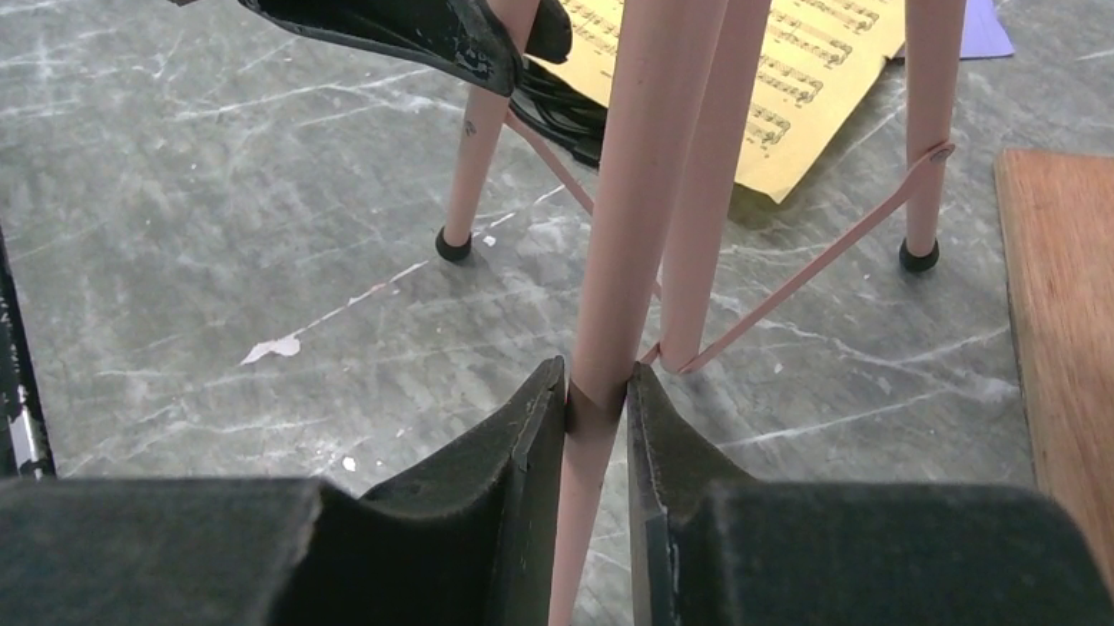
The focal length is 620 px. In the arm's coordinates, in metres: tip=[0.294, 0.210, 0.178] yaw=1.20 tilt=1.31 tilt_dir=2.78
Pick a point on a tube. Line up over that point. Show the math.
Tube: pixel (637, 174)
Where the gripper would land: (594, 377)
Error right in the image ≈ 0.012 m
Error up in the image ≈ 0.013 m
Image right, in the arm's axes = (cos(yaw), sin(yaw)) = (cos(1.20), sin(1.20)) = (0.362, 0.932)
Image up, in the arm's axes = (-sin(yaw), cos(yaw)) = (-0.932, 0.362)
Move = error right * image right + error up * image up = 0.012 * (0.362, 0.932) + 0.013 * (-0.932, 0.362) = (-0.008, 0.016) m
Goal = tip + move = (0.294, 0.210) + (-0.008, 0.016) = (0.286, 0.226) m
Distance to move = sqrt((-0.008)^2 + 0.016^2) = 0.018 m
Lined up already (within 0.02 m)? 0.018 < 0.02, so yes
